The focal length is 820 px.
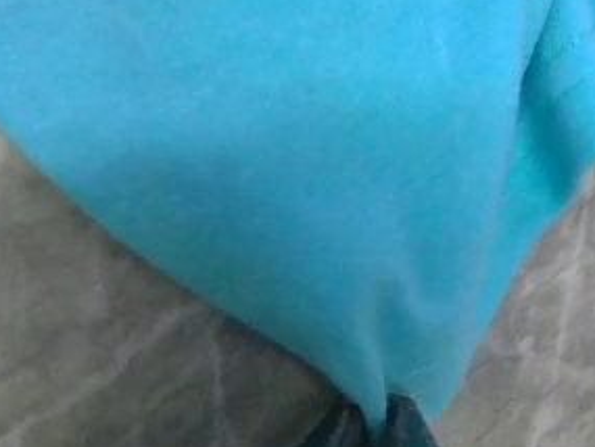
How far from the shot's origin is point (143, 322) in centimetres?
13.4

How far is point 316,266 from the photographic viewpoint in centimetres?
13.8

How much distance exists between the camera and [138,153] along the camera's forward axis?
13.1 centimetres

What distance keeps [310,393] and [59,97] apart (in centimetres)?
6.4

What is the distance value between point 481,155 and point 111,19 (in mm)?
65

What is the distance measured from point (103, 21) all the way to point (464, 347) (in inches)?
3.25

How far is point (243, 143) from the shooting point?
13.6 cm

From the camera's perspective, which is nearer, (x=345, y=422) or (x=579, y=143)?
(x=345, y=422)

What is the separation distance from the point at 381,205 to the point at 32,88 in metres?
0.057

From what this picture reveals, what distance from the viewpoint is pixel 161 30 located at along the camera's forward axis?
0.434ft

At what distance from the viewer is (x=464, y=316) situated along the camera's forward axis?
14.9 cm

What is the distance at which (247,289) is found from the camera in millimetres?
137

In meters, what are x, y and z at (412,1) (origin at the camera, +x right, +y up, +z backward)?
(0.020, 0.038, -0.144)

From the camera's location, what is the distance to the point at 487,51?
0.481 ft

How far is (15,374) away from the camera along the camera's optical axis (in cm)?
12.7

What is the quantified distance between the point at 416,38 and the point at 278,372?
0.207ft

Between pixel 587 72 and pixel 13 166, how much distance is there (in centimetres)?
10.3

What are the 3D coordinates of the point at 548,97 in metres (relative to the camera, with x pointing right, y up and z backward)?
(0.049, 0.025, -0.157)

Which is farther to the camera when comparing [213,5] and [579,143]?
[579,143]

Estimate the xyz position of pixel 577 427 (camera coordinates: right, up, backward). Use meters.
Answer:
(0.062, -0.045, -0.173)

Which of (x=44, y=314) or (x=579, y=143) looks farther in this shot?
(x=579, y=143)
